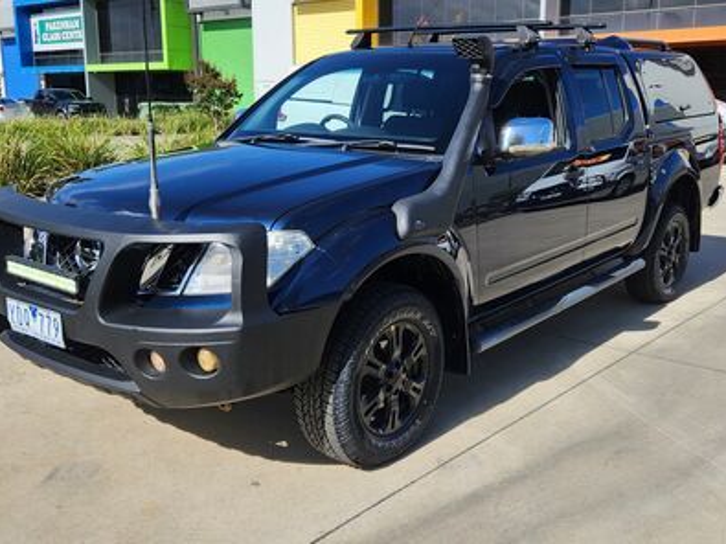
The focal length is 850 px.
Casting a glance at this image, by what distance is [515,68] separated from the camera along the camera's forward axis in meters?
4.35

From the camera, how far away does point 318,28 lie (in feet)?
105

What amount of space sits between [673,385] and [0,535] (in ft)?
10.8

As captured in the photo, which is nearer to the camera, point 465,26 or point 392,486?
point 392,486

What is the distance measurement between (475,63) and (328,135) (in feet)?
2.78

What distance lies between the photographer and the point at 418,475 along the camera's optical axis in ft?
11.8

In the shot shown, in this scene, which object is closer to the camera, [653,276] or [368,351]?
[368,351]

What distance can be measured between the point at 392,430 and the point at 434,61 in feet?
6.45

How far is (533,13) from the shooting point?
2490 centimetres

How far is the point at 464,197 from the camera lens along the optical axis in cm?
387

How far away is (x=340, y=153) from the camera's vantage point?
4115 mm

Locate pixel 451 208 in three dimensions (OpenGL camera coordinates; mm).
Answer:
(394, 283, -3771)

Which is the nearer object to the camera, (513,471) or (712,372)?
(513,471)

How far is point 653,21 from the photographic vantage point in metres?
21.6

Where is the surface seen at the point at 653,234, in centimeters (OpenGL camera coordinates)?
(205, 27, -586)

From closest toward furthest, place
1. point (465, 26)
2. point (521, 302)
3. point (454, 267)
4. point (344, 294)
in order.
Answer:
point (344, 294) → point (454, 267) → point (521, 302) → point (465, 26)

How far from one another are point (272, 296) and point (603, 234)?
2732 mm

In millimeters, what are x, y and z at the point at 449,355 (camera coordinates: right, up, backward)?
(416, -403, -4069)

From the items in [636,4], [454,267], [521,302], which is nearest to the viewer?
[454,267]

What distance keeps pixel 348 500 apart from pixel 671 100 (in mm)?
4172

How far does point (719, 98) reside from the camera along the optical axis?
22.6 meters

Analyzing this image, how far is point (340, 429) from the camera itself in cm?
342

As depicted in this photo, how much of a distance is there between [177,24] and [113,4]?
522 centimetres
